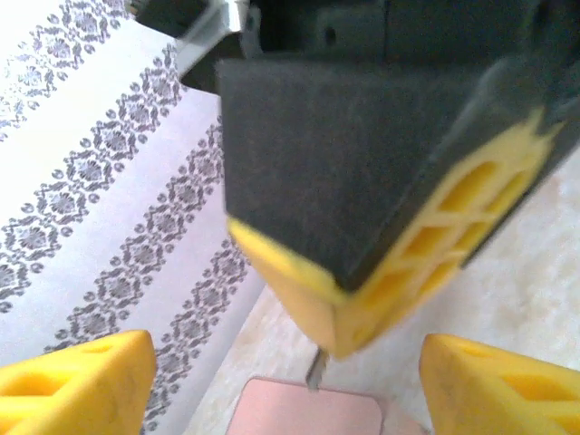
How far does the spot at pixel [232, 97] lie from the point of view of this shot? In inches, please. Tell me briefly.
Estimated at 3.0 inches.
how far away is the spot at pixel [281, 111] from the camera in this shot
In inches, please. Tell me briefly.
About 2.6 inches.
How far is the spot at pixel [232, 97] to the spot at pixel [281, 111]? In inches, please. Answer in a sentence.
The distance is about 0.7 inches.
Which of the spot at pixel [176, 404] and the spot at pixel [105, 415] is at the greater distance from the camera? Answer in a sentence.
The spot at pixel [176, 404] is deeper.
